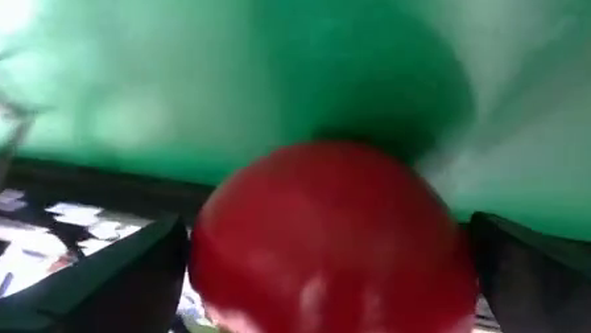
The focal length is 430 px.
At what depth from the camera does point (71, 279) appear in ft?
0.229

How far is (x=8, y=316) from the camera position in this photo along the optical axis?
0.058 m

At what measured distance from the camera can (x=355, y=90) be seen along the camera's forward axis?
0.356ft

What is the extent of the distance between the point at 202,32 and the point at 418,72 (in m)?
0.052

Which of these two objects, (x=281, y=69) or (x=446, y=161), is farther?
(x=446, y=161)

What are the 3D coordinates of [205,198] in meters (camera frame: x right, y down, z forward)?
(-0.036, 0.013, 0.173)

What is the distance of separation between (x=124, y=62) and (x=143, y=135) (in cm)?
4.1

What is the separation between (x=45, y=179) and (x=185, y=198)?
7.2 centimetres

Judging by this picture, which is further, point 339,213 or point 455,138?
point 455,138

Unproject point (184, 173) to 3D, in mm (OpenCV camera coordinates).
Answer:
(-46, 3, 176)

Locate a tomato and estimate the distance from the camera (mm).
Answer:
(327, 263), 84 mm

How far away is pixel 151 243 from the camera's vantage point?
0.278 feet

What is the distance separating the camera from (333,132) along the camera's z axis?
4.99 inches

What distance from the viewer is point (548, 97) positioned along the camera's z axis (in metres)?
0.097

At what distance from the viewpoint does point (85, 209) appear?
7.17 inches

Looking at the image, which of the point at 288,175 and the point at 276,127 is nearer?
the point at 288,175

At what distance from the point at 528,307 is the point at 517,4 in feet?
0.191

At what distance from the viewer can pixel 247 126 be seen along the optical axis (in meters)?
0.135
